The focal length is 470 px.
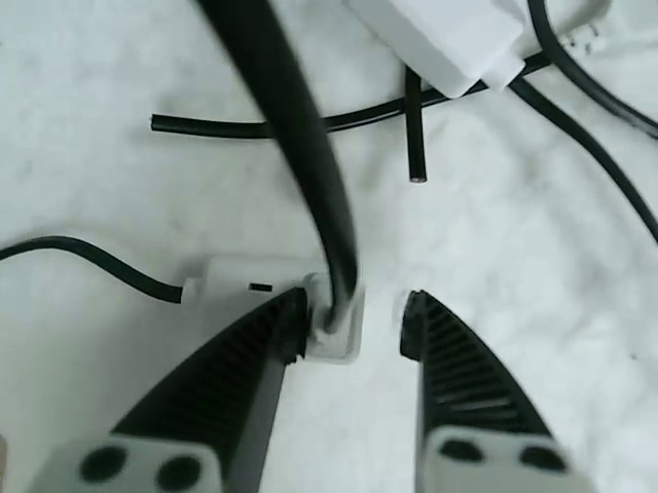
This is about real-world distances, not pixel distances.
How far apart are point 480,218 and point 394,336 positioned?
0.159 ft

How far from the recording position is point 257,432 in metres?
0.097

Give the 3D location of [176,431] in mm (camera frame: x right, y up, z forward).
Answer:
(-26, -34, 83)

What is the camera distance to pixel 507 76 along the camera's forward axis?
143 mm

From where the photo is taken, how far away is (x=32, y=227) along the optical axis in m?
0.161

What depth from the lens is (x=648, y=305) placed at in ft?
0.497

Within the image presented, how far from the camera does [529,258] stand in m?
0.154

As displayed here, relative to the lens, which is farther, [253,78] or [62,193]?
[62,193]

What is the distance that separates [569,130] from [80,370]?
17.9 centimetres

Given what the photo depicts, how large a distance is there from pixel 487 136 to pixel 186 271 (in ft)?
0.364

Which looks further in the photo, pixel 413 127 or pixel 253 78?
pixel 413 127

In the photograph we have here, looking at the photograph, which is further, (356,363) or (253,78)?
(356,363)

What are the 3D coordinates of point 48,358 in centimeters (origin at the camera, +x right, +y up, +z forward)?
(-9.3, -4.1, 16.0)

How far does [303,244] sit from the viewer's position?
158 mm

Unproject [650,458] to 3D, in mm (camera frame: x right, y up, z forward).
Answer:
(106, -71, 150)

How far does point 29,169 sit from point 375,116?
0.120 m

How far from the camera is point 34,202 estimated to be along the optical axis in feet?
0.530

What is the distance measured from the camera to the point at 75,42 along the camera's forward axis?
0.536ft

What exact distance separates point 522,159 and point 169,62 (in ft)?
0.408

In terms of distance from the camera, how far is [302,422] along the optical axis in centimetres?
15.6
